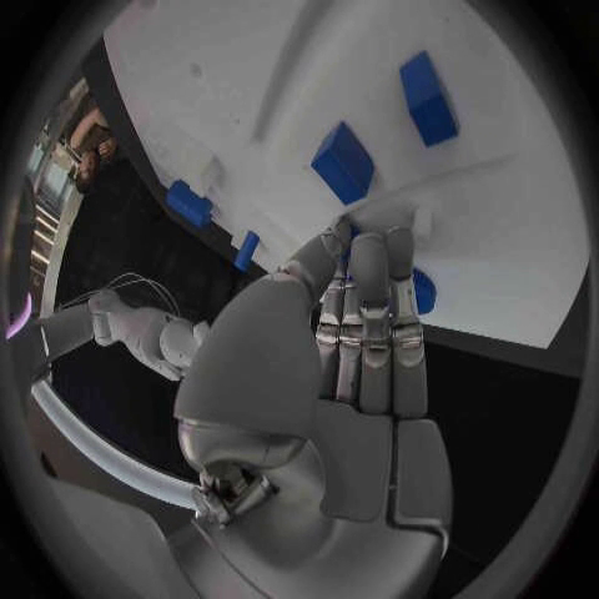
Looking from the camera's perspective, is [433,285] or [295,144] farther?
[433,285]

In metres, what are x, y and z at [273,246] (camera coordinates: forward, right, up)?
(0.203, -0.033, 0.053)

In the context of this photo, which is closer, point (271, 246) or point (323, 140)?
point (323, 140)

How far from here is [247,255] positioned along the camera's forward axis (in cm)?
18.9

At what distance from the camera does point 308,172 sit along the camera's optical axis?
0.297 feet

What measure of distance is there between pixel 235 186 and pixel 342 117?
0.402 ft

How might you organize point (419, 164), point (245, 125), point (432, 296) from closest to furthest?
point (419, 164), point (245, 125), point (432, 296)

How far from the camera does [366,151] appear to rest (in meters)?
0.060

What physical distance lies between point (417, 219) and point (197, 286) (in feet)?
2.371

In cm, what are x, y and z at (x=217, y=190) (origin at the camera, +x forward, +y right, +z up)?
(16.3, -9.4, 9.9)

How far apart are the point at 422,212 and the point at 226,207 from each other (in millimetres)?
206

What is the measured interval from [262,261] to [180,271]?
0.476 metres

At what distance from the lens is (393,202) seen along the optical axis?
3.16 inches

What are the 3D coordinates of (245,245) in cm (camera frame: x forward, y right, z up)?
(18.8, -6.5, 5.1)

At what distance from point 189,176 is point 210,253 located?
0.556 meters

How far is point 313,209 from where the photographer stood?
119 mm

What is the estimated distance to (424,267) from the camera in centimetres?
10.6

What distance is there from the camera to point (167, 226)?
487 millimetres

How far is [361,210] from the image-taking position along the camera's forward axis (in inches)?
3.87

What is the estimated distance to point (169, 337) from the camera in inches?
10.21

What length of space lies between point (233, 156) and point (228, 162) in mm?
11

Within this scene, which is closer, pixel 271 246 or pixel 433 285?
pixel 433 285

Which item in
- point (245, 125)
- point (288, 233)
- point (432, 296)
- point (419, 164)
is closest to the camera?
point (419, 164)
